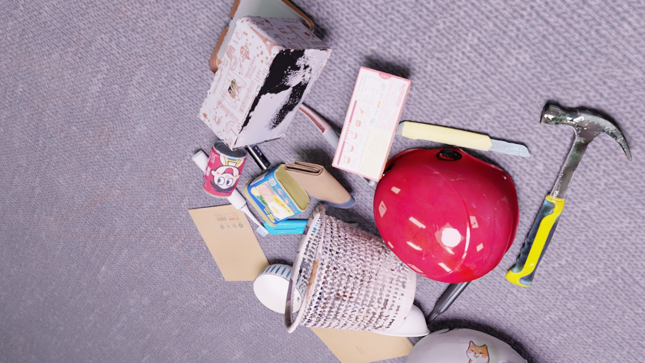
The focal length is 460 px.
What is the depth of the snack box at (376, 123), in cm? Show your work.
Opposite edges: (386, 73), (356, 174)
Physical span ≈ 15.8 cm
Span in pixels = sqrt((386 - 356)^2 + (174 - 73)^2) = 105 px
Depth = focal length * physical span / span in pixels = 460 * 15.8 / 105 = 69.2 cm
